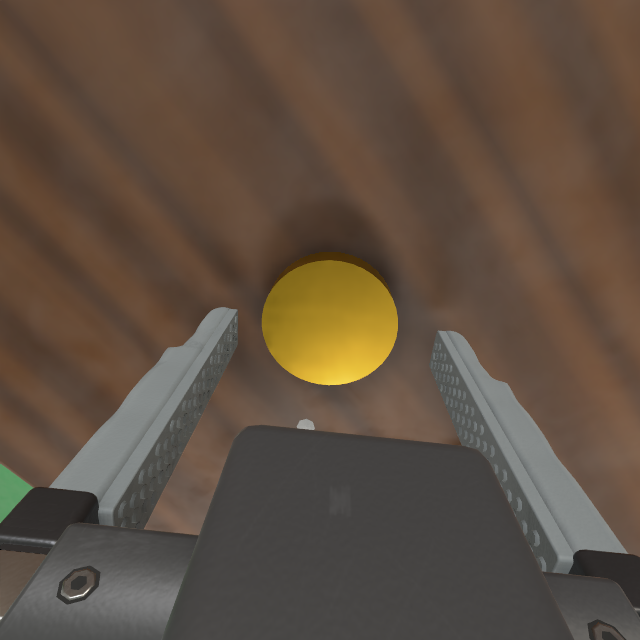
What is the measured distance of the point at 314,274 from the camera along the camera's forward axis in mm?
158

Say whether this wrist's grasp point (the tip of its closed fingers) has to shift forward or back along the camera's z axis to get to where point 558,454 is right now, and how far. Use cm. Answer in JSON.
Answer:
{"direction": "forward", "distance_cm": 3.5}

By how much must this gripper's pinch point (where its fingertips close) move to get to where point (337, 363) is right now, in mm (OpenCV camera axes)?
(1, 11, 5)

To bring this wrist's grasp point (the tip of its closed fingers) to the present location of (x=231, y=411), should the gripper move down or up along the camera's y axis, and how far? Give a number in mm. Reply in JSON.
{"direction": "down", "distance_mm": 38}

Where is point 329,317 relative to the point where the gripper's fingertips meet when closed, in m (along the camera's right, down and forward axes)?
(-0.003, -0.008, -0.004)

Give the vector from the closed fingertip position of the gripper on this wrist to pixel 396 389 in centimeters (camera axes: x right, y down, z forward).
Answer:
(3.0, 2.6, 2.5)

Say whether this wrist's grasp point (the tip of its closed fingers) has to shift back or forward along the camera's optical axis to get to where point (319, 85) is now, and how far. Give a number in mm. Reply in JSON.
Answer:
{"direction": "back", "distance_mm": 24}

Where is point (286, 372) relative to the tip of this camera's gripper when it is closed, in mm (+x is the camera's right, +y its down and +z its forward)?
(-22, 18, 24)

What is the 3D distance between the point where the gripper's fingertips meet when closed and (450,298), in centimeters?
5.3

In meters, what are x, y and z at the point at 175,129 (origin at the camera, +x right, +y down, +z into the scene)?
(-0.055, -0.072, 0.153)

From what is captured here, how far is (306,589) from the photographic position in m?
0.032

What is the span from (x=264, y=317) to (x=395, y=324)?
0.176 ft

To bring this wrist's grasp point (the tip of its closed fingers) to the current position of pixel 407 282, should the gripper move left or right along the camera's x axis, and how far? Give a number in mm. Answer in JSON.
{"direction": "right", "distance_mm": 31}

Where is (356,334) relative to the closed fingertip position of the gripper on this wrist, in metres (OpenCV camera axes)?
(0.009, -0.001, -0.001)

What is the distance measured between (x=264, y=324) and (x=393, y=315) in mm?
53

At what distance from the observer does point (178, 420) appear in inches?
4.09

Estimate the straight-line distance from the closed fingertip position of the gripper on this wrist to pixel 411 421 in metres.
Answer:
0.066

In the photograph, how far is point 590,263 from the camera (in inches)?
6.50

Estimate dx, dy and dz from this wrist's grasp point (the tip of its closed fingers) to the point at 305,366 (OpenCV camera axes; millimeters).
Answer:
(-13, 13, 6)

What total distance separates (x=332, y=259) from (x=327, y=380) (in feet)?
0.176
